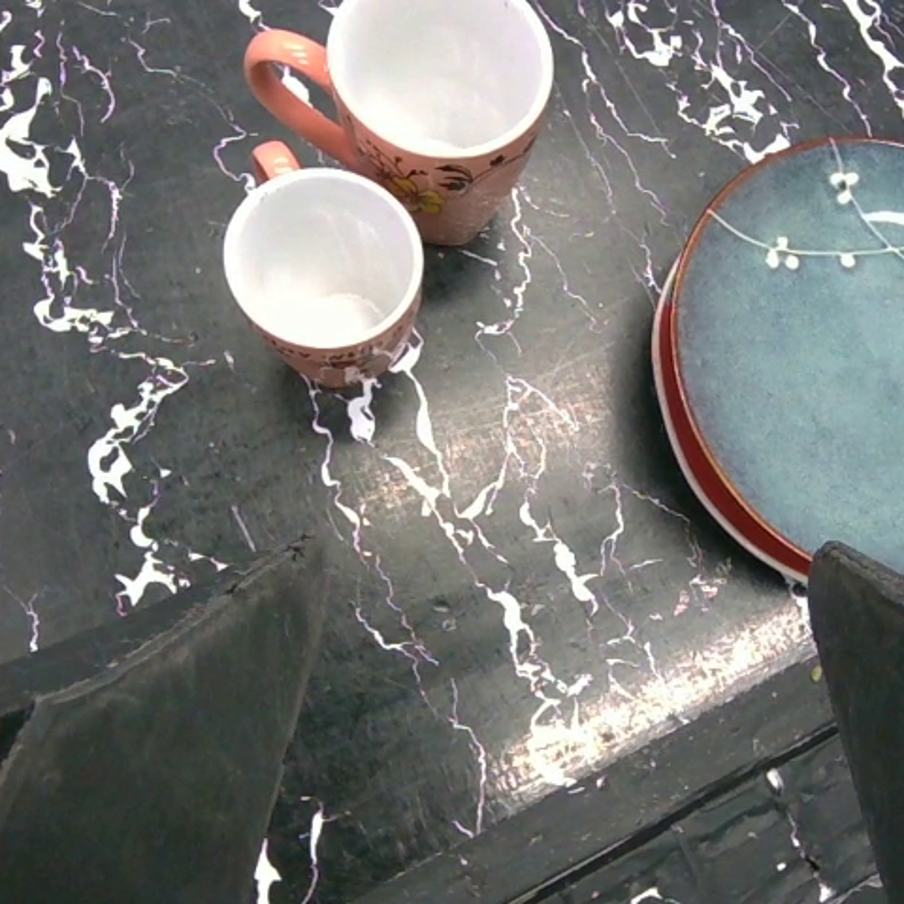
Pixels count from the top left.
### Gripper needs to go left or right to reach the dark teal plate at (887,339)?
Right

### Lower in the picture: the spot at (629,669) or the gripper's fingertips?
The spot at (629,669)

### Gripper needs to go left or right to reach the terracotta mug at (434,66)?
Left

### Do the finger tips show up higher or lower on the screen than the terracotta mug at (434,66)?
Lower

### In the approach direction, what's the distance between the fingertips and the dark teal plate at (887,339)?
20.6 centimeters

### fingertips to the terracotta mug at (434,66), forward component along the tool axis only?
22.2 centimeters

